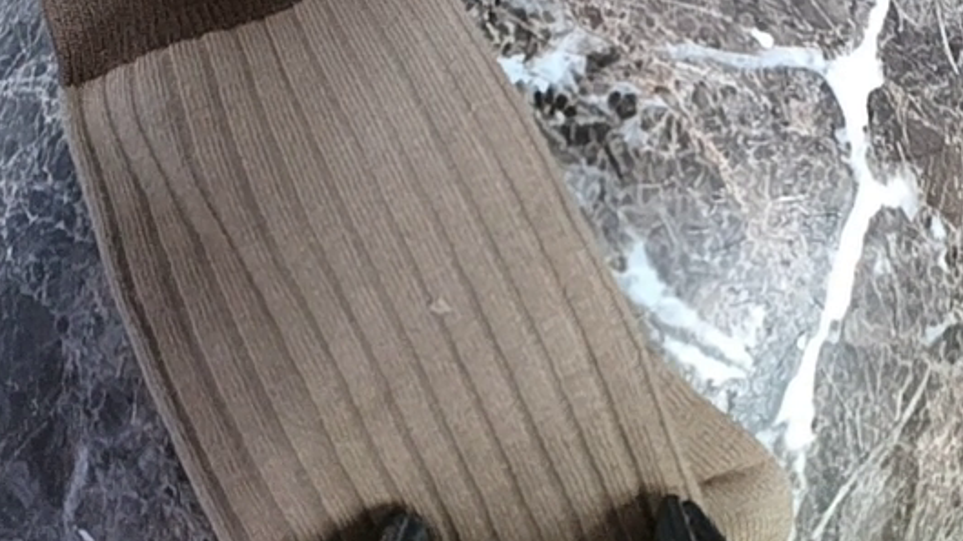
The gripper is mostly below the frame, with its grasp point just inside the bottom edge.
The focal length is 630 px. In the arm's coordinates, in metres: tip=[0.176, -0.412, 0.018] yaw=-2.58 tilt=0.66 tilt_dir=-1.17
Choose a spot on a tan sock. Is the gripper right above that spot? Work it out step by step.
Tan sock: at (375, 310)
Spot straight below the gripper: (541, 526)
Error right in the picture ~ -0.027 m
Error up in the picture ~ 0.037 m
Picture right, in the arm's axes = (cos(yaw), sin(yaw)) = (cos(-2.58), sin(-2.58)) = (-0.846, -0.533)
Picture up, in the arm's axes = (-sin(yaw), cos(yaw)) = (0.533, -0.846)
Move = error right * picture right + error up * picture up = -0.027 * (-0.846, -0.533) + 0.037 * (0.533, -0.846) = (0.043, -0.017) m
Target = tip + move = (0.176, -0.412) + (0.043, -0.017) = (0.219, -0.429) m
Distance to move = sqrt(0.043**2 + (-0.017)**2) = 0.046 m
Lined up (within 0.02 m)? 0.046 >= 0.02, so no
